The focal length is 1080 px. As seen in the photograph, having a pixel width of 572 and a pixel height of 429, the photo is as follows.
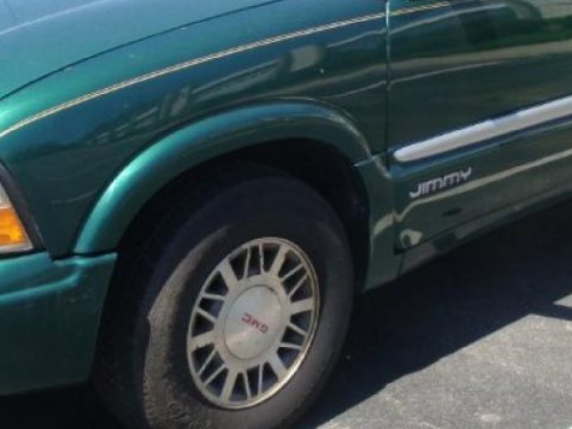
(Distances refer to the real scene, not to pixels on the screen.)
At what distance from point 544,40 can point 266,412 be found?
173 centimetres

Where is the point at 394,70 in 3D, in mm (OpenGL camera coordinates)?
(343, 455, -3409)

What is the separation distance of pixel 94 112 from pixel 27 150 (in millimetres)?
198

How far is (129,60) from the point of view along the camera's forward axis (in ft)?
9.30

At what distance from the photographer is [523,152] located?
13.0 ft

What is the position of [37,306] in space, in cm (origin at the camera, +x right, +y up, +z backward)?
(-61, -23, -267)

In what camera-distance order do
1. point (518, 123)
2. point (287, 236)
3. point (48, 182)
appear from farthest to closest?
1. point (518, 123)
2. point (287, 236)
3. point (48, 182)

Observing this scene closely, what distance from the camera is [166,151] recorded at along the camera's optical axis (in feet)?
9.21

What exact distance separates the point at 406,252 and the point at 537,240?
1.94m

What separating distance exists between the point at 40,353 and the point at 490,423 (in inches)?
60.7

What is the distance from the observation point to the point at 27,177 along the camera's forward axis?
262cm

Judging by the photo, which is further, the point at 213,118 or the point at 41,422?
the point at 41,422

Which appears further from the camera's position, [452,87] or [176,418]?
[452,87]

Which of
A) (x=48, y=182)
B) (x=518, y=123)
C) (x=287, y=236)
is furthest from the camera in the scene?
(x=518, y=123)

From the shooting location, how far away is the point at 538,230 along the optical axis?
5.53m

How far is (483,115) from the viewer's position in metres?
3.77

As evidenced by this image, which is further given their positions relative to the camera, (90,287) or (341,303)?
(341,303)

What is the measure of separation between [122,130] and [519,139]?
68.3 inches

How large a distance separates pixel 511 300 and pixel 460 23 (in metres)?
1.44

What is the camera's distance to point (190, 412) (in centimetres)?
309

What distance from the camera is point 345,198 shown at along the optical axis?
3.46 metres

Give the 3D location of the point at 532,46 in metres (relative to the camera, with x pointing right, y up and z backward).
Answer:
(0.90, 0.61, -3.92)

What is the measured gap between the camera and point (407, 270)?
12.2ft
